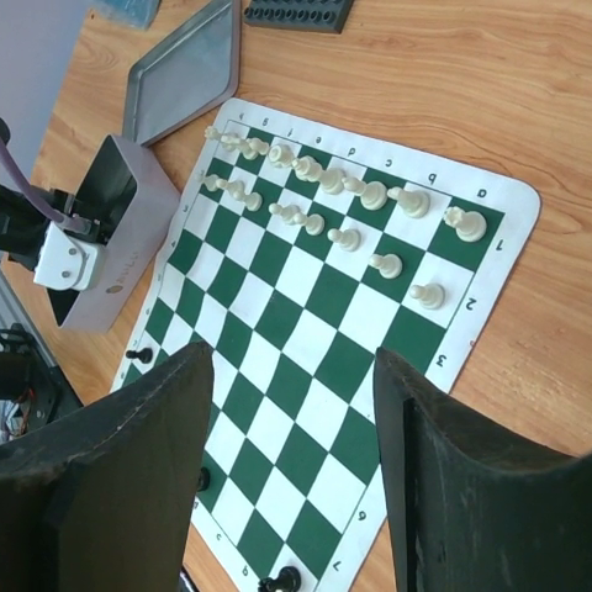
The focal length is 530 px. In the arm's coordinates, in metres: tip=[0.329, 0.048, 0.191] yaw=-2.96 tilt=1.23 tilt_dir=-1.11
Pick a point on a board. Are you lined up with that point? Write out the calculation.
Board: at (260, 290)
Spot straight below the gripper: (512, 391)
Offset right in the image ≈ -0.193 m
Offset up in the image ≈ 0.091 m
Image right, in the arm's axes = (cos(yaw), sin(yaw)) = (cos(-2.96), sin(-2.96)) = (-0.984, -0.181)
Image up, in the arm's axes = (-sin(yaw), cos(yaw)) = (0.181, -0.984)
Move = offset right × image right + offset up × image up = -0.193 × (-0.984, -0.181) + 0.091 × (0.181, -0.984) = (0.206, -0.055) m
New position = tip + move = (0.329, 0.048) + (0.206, -0.055) = (0.535, -0.007) m
Distance to move = √(0.206² + (-0.055)²) = 0.213 m
Lined up (within 0.02 m)? 0.213 ≥ 0.02, so no
